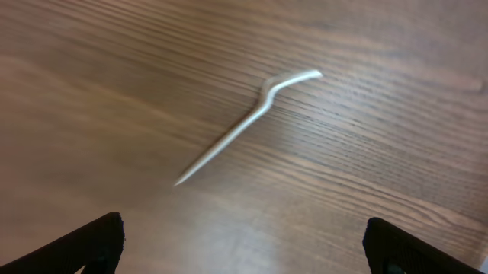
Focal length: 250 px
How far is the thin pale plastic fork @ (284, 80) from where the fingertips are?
16.0 cm
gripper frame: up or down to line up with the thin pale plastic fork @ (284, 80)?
up
